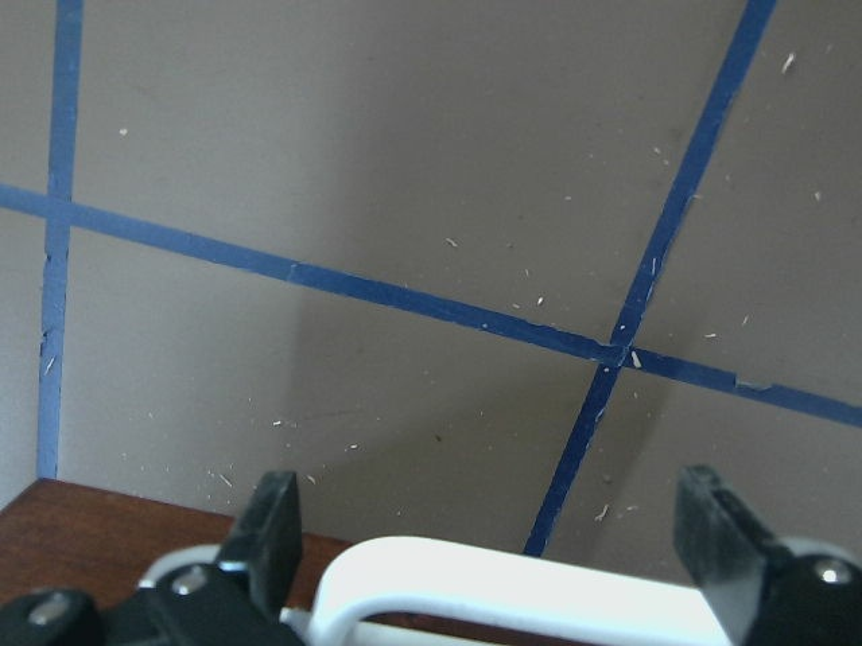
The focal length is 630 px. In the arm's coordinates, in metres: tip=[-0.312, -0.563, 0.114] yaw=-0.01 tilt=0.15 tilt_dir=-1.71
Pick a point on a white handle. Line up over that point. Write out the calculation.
White handle: pixel (512, 594)
Where the gripper would land: (479, 317)
Gap right in the image: about 0.006 m
Gap up in the image: about -0.029 m
Image right, in the arm's axes = (cos(yaw), sin(yaw)) = (cos(-0.01), sin(-0.01)) = (1.000, -0.010)
Image up, in the arm's axes = (-sin(yaw), cos(yaw)) = (0.010, 1.000)
Move = gap right * image right + gap up * image up = 0.006 * (1.000, -0.010) + (-0.029) * (0.010, 1.000) = (0.006, -0.029) m
Goal = tip + move = (-0.312, -0.563) + (0.006, -0.029) = (-0.306, -0.592) m
Distance to move = sqrt(0.006^2 + (-0.029)^2) = 0.030 m
Lined up already (within 0.02 m)? 0.030 >= 0.02, so no
